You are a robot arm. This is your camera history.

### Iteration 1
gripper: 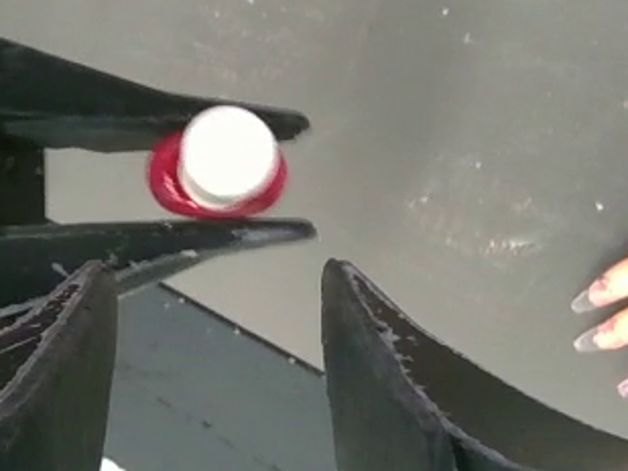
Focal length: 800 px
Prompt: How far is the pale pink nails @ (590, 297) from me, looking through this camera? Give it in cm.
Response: 35.8

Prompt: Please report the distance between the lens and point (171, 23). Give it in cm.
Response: 42.5

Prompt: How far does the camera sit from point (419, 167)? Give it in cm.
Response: 38.8


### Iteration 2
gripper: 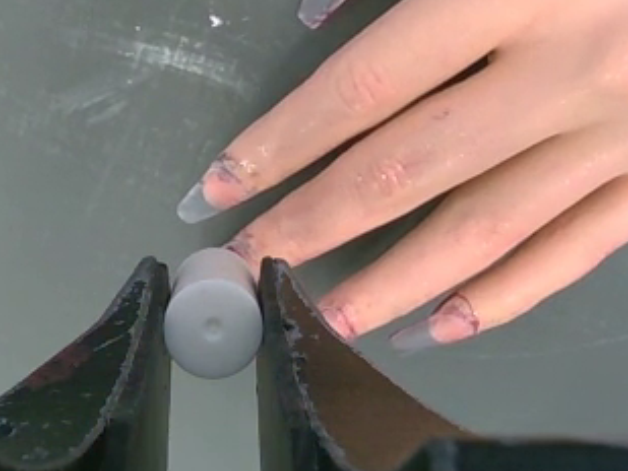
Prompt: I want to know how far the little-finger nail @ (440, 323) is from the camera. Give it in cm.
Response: 17.8

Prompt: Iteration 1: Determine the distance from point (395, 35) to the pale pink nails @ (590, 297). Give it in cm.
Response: 14.8

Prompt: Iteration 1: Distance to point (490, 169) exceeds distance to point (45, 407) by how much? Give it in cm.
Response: 28.9

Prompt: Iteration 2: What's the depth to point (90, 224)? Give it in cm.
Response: 19.4

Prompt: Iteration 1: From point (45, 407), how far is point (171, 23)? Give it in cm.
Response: 36.8

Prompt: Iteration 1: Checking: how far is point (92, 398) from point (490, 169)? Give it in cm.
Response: 28.9

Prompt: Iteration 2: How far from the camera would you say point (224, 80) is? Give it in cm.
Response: 18.2

